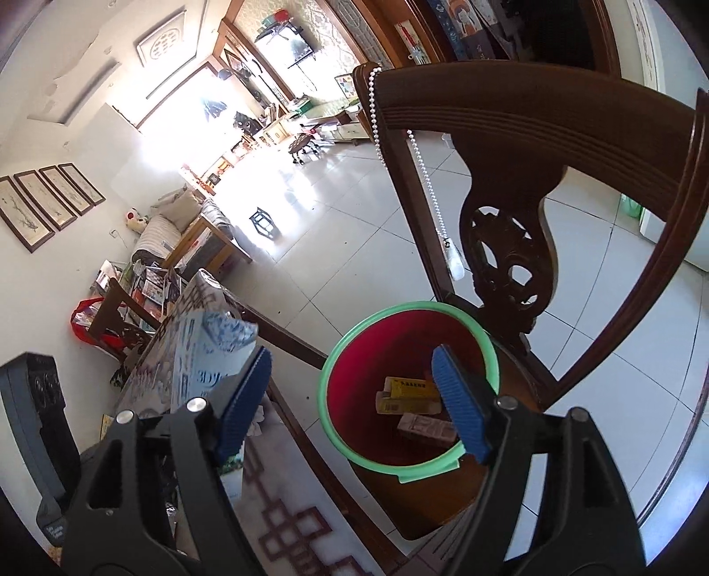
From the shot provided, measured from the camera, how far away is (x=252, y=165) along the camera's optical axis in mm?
4220

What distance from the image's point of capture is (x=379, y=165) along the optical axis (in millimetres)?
2051

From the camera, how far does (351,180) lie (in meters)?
2.13

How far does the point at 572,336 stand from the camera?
722mm

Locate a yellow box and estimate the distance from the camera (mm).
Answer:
[410, 389], 467 mm

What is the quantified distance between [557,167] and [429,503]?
0.56 m

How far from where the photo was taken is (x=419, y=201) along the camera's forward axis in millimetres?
422

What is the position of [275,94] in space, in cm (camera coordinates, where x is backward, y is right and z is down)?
(-338.3, -116.9, -281.7)

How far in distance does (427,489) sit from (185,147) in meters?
5.45

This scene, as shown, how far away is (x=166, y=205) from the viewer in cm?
289.4

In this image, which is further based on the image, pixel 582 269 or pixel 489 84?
pixel 582 269

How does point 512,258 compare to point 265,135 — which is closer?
point 512,258

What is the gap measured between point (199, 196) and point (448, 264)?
146.56 inches

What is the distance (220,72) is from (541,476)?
6.05m

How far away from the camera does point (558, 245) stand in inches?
36.60

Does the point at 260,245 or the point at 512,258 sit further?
the point at 260,245

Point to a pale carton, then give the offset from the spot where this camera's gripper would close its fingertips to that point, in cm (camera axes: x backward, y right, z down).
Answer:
(426, 428), offset (-30.0, 13.3, 23.6)

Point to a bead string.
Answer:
(374, 116)

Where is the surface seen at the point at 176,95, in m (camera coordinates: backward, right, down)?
(-3.306, -3.168, -3.292)

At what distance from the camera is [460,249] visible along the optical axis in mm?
1206
